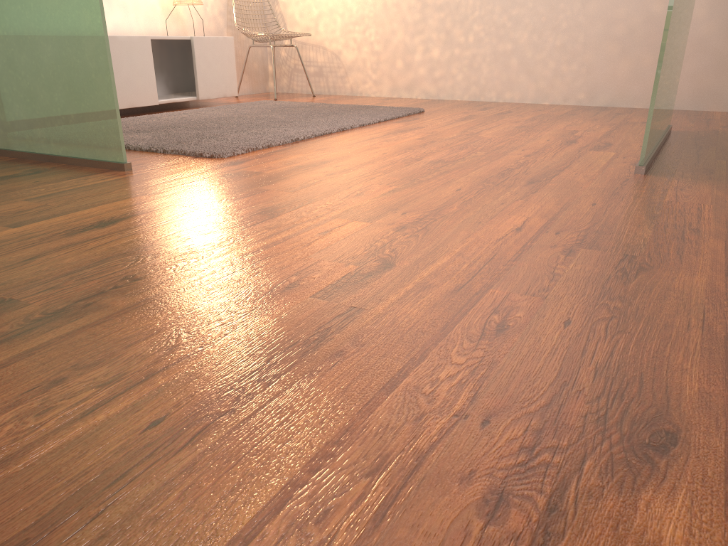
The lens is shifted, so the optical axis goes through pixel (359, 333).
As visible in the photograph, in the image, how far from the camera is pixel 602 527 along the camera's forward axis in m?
0.59

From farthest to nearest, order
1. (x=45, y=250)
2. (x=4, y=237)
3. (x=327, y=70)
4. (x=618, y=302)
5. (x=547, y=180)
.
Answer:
1. (x=327, y=70)
2. (x=547, y=180)
3. (x=4, y=237)
4. (x=45, y=250)
5. (x=618, y=302)

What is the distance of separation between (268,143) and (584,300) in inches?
75.5

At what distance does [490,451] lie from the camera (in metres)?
0.70

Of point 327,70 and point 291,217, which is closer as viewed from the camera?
point 291,217

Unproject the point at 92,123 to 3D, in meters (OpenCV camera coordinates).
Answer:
(-0.93, -0.74, 2.19)

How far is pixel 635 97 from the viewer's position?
4.30 meters

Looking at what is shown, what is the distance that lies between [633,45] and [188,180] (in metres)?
3.52

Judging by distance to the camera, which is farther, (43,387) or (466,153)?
(466,153)

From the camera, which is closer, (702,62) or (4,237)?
(4,237)

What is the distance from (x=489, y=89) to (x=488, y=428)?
4.52 m

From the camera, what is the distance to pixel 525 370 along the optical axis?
0.87 metres

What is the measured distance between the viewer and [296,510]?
0.61 metres

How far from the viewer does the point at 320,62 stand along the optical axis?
5283 millimetres

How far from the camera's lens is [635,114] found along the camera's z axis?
3917mm

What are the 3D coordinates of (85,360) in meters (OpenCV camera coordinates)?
(-0.39, 0.04, 0.90)

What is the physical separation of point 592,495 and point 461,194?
4.50 ft

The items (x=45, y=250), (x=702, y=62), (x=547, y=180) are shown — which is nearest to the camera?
(x=45, y=250)

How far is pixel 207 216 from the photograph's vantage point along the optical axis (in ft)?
5.36

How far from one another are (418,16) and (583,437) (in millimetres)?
4779

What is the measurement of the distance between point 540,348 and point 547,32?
4.21 meters

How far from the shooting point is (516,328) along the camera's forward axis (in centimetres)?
100

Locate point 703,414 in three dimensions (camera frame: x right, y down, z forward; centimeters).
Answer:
(42, 10, 77)
